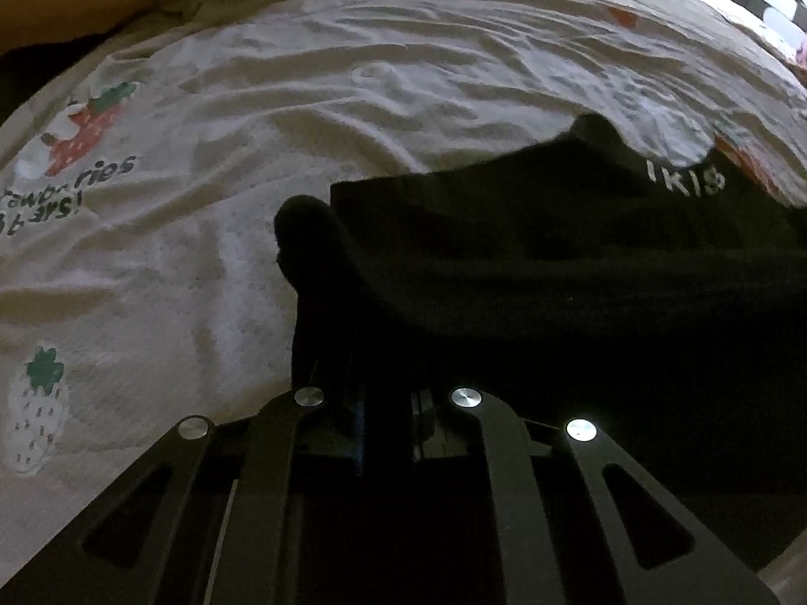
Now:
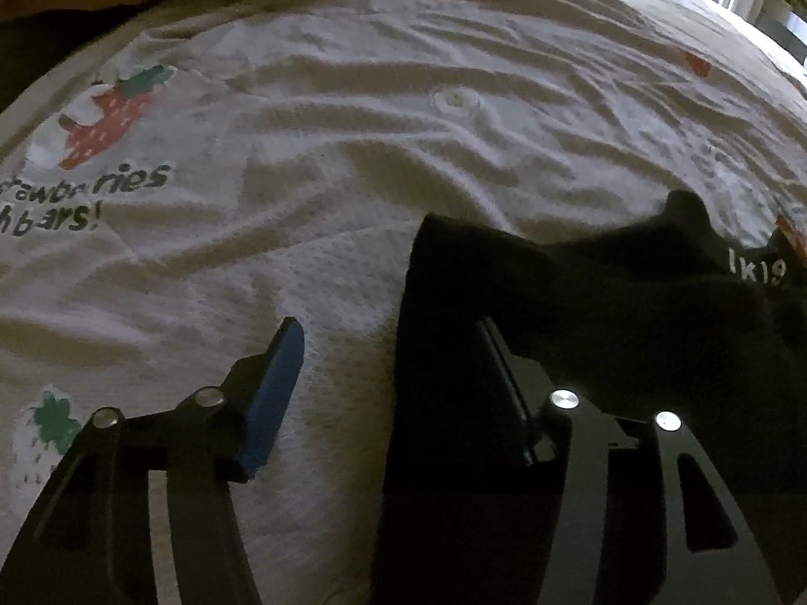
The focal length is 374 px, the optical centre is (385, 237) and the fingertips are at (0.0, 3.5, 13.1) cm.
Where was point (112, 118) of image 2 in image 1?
[87, 130]
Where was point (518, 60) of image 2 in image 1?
[431, 33]
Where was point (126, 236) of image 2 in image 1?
[102, 213]
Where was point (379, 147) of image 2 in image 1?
[297, 114]
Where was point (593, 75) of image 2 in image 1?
[506, 36]
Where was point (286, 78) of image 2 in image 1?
[229, 77]
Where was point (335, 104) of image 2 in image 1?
[265, 89]
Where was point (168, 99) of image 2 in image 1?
[133, 107]
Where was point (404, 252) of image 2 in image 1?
[321, 190]
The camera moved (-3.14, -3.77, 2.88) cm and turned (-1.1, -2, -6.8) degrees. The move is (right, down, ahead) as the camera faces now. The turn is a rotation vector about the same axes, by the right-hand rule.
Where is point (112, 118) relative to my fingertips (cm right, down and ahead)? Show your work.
In image 1: (87, 130)
Lens distortion: too large to triangulate
Estimated depth: about 21.9 cm
Right of the camera: about -20.9 cm
Down from the camera: about -9.1 cm
Offset = (right, down, depth) - fingertips = (-20.9, -9.1, 21.9) - (0.0, 3.5, 13.1) = (-20.9, -12.6, 8.8) cm
Would the fingertips close on that exact spot? no
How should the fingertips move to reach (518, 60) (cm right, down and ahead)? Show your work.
In image 1: (431, 33)
Lens distortion: too large to triangulate
Estimated depth: about 25.2 cm
Right of the camera: about 10.3 cm
Down from the camera: about -13.6 cm
Offset = (right, down, depth) - fingertips = (10.3, -13.6, 25.2) - (0.0, 3.5, 13.1) = (10.3, -17.1, 12.1) cm
Would the fingertips close on that exact spot? no
